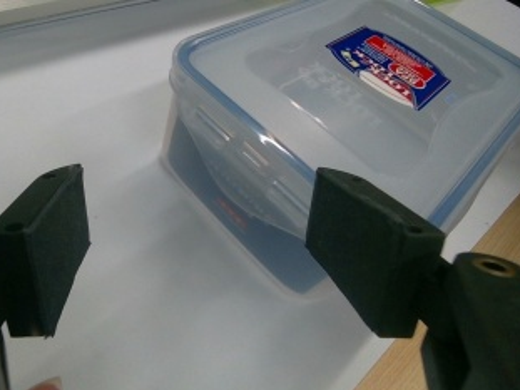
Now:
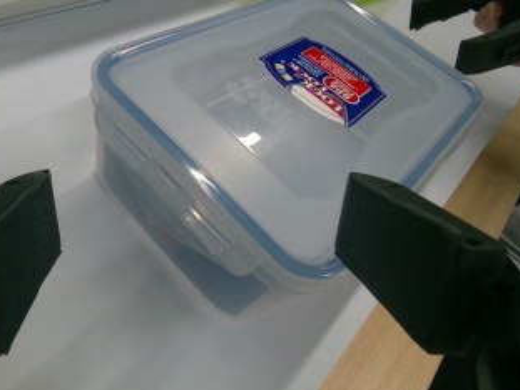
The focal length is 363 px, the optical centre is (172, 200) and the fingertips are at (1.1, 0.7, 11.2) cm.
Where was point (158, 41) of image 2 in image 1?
[229, 30]
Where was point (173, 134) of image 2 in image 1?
[253, 113]
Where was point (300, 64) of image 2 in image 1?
[364, 51]
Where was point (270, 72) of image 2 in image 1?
[337, 59]
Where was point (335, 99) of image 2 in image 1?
[402, 84]
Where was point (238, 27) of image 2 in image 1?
[304, 17]
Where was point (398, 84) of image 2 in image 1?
[461, 70]
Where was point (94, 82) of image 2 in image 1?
[174, 68]
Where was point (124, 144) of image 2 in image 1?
[206, 125]
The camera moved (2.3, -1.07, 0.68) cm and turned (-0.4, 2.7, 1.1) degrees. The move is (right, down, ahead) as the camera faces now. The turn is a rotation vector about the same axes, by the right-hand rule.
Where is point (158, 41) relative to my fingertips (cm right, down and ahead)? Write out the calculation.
In image 1: (229, 30)
Lens distortion: small
With the camera's turn undone = (229, 30) rotated by (0.4, -2.7, -1.1) degrees = (208, 27)
Shift in x = 208 - 158 = 50 px
Pixels from centre = 208 - 172 = 36 px
Depth = (focal length * move right - pixels from centre * move ahead) / shift = (363 * 2.3 - 36 * 0.68) / 50 = (834.9 - 24.48) / 50 = 810.42 / 50 = 16.2 cm
Right of the camera = (x - centre x) * depth / focal length = (158 - 172) * 16.2 / 363 = -0.6 cm
Down from the camera = (y - centre y) * depth / focal length = (41 - 200) * 16.2 / 363 = -7.1 cm
From the fingertips = (right, down, depth) - fingertips = (-0.6, -7.1, 16.2) - (1.1, 0.7, 11.2) = (-1.7, -7.8, 5.0) cm
If I closed now, would that point be between the fingertips? no
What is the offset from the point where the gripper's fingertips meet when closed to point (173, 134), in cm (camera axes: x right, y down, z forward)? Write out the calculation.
In image 1: (253, 113)
Lens distortion: small
With the camera's turn undone = (253, 113) rotated by (0.4, -2.7, -1.1) degrees = (234, 110)
Shift in x = 234 - 173 = 61 px
Pixels from centre = 234 - 172 = 62 px
Depth = (focal length * move right - pixels from centre * move ahead) / shift = (363 * 2.3 - 62 * 0.68) / 61 = (834.9 - 42.16) / 61 = 792.74 / 61 = 13.0 cm
Right of the camera = (x - centre x) * depth / focal length = (173 - 172) * 13.0 / 363 = 0.0 cm
Down from the camera = (y - centre y) * depth / focal length = (134 - 200) * 13.0 / 363 = -2.4 cm
From the fingertips = (right, down, depth) - fingertips = (0.0, -2.4, 13.0) - (1.1, 0.7, 11.2) = (-1.1, -3.1, 1.8) cm
If I closed now, would that point be between the fingertips? no
